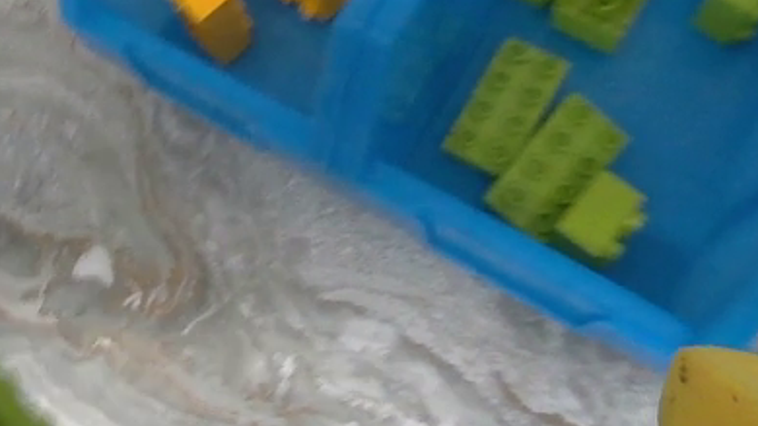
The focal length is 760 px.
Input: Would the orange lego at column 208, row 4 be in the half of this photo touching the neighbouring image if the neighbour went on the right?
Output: No
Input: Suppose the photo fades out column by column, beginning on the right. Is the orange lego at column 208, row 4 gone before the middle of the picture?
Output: No
